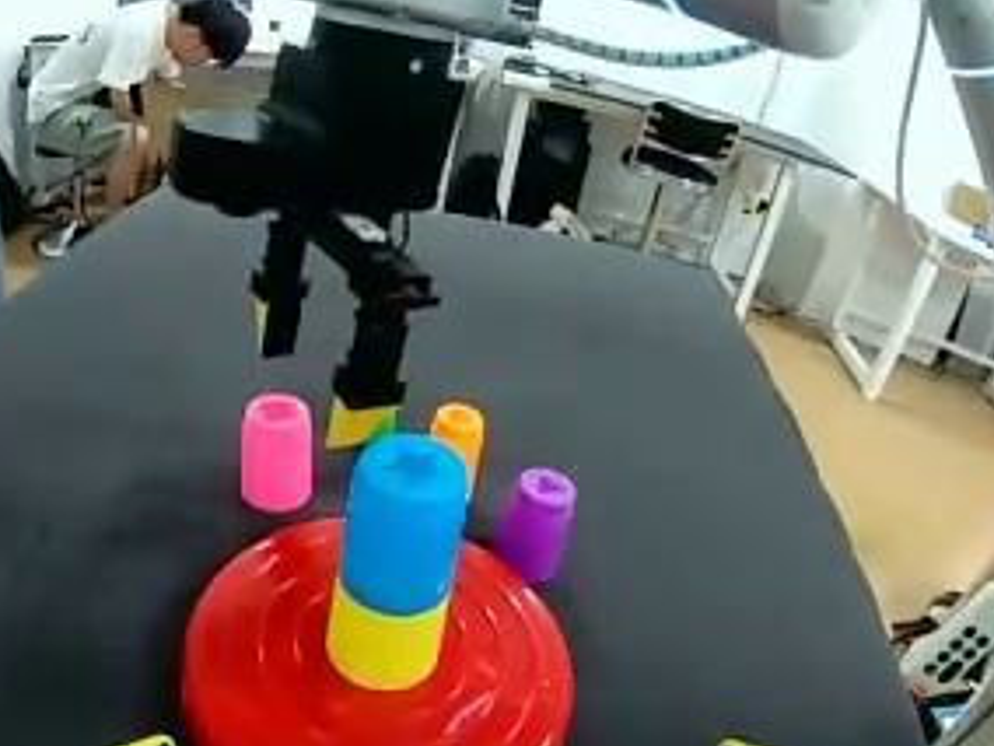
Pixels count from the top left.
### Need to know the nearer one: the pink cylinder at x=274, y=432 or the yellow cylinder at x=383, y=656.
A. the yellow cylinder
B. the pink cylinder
A

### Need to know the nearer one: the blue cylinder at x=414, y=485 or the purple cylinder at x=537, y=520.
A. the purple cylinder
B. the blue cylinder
B

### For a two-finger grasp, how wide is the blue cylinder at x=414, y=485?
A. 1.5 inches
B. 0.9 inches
A

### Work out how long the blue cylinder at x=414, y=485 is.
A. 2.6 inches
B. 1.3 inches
A

